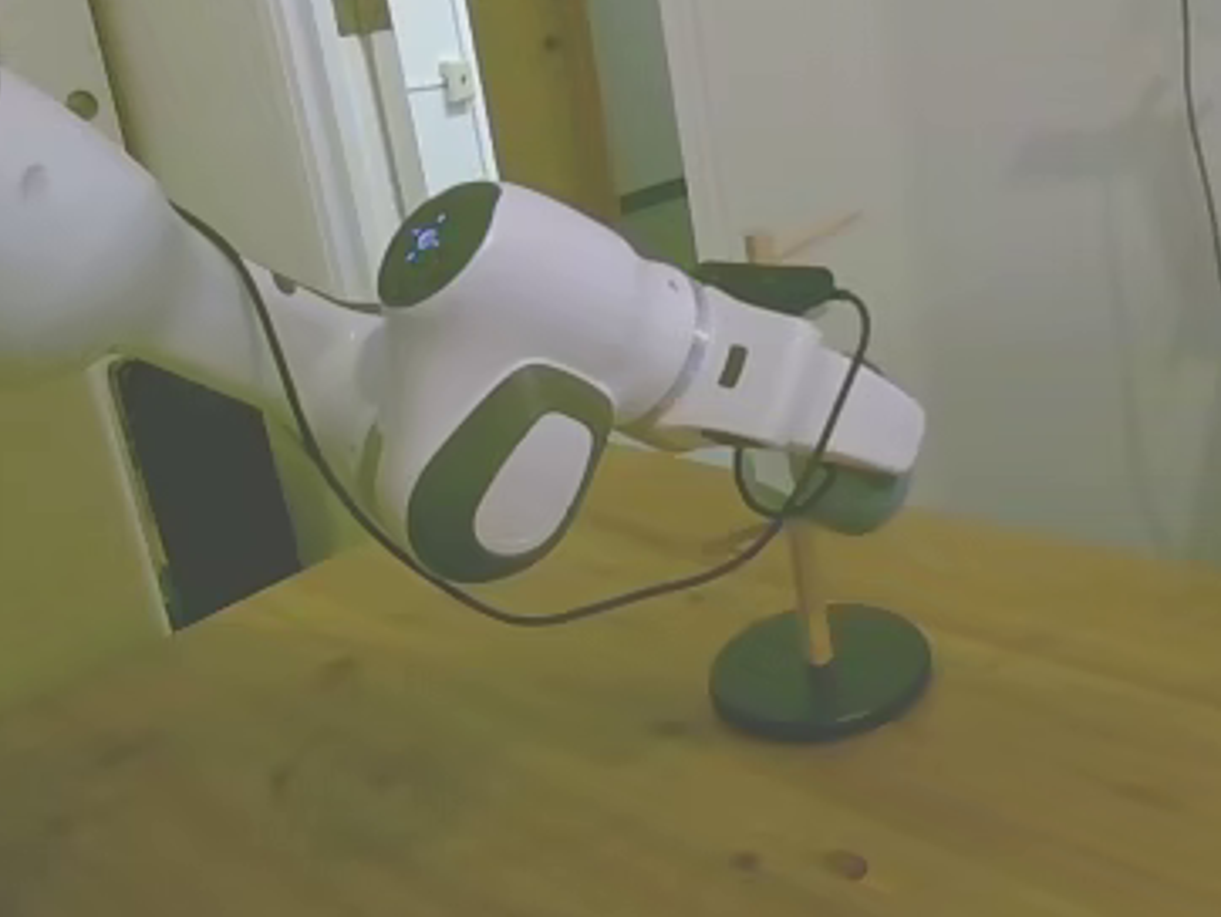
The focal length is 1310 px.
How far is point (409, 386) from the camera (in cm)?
57.7
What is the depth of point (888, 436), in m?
0.656
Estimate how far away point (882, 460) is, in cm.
65.5
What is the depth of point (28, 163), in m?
0.438
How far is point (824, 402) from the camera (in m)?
0.638
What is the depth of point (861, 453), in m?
0.646
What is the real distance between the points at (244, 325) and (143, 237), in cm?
13.7
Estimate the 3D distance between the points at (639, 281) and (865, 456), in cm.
14.1
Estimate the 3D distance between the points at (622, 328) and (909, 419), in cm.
15.7
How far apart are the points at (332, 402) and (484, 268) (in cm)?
13.5
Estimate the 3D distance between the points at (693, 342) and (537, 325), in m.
0.086
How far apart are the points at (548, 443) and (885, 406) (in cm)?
17.2
